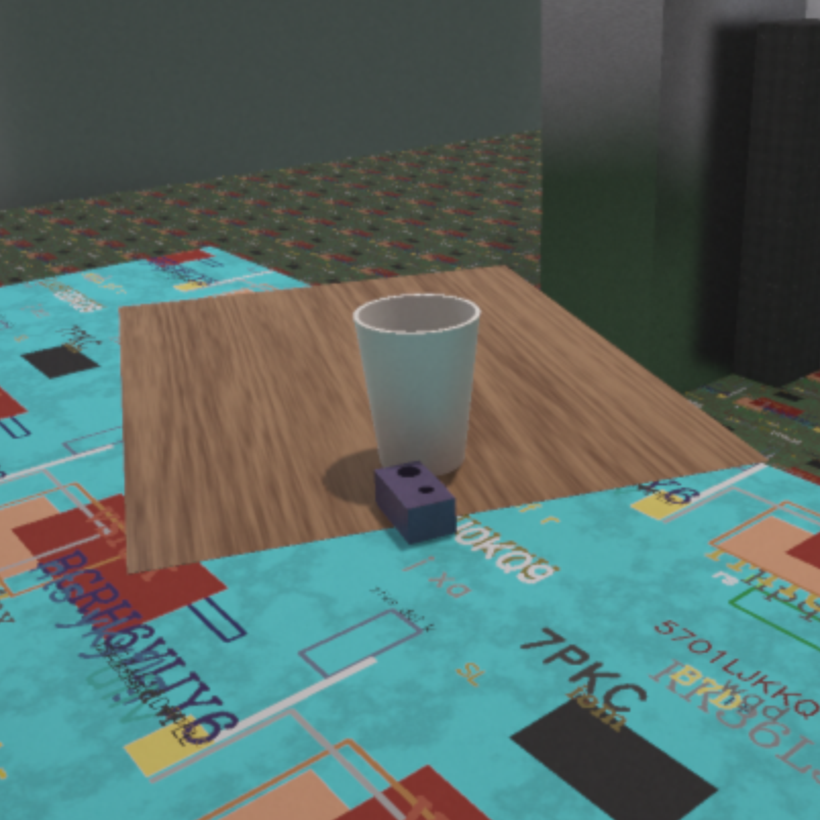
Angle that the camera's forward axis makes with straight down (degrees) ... 67 degrees
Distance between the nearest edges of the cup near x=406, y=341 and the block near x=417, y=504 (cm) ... 2.0 centimetres
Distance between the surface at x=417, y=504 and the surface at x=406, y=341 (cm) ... 11.1 centimetres
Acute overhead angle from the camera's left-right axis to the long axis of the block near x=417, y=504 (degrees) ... 68 degrees
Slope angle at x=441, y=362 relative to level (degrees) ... 83 degrees
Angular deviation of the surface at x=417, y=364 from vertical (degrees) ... 7 degrees
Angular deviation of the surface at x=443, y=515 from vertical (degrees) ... 0 degrees
